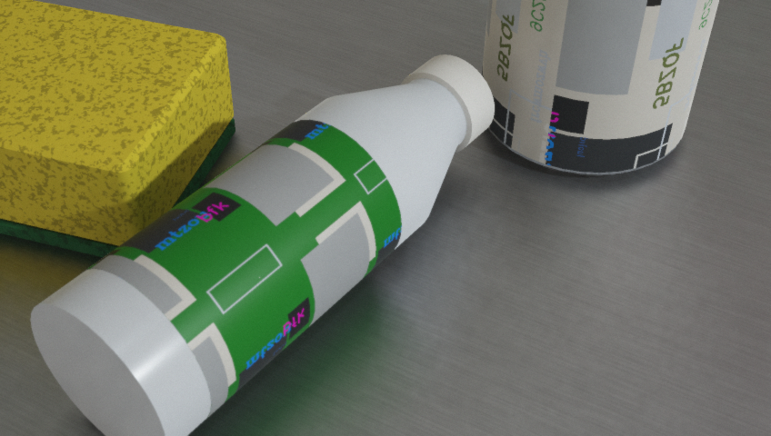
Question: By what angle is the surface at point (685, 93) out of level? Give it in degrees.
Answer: 89

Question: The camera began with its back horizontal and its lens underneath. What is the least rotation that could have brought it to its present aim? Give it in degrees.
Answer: 47

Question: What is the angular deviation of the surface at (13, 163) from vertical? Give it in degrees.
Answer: 0

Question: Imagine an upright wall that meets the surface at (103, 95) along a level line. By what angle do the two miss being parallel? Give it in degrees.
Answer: 90

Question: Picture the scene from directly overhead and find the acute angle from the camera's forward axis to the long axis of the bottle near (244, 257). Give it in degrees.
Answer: 37

